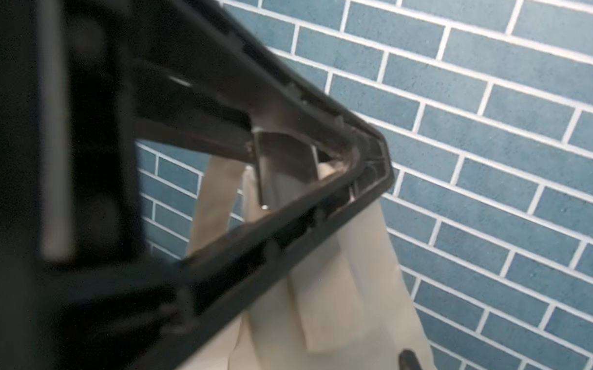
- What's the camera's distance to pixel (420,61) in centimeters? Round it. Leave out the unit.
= 36
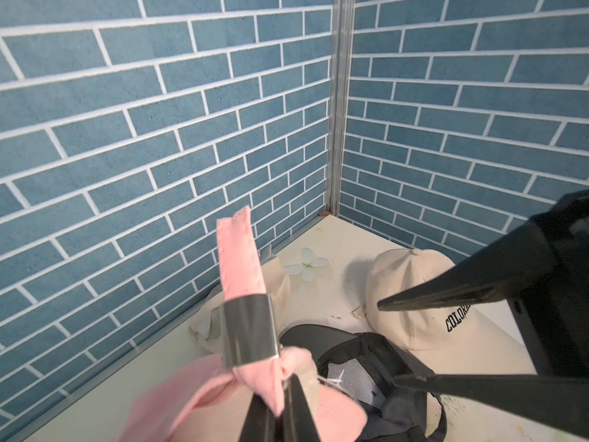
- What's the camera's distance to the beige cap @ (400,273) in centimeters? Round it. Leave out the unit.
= 45
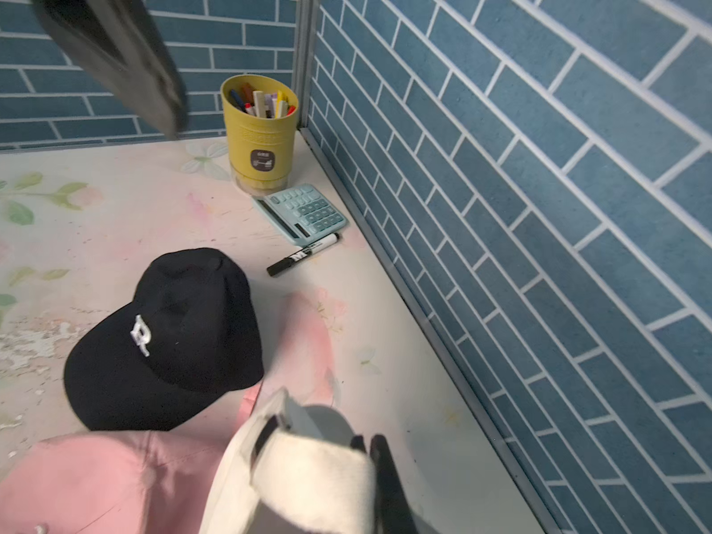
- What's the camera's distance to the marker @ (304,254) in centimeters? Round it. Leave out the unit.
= 53
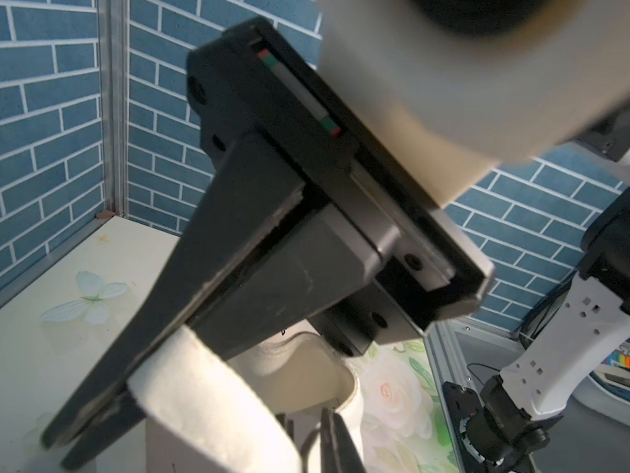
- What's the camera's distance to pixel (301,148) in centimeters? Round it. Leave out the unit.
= 7
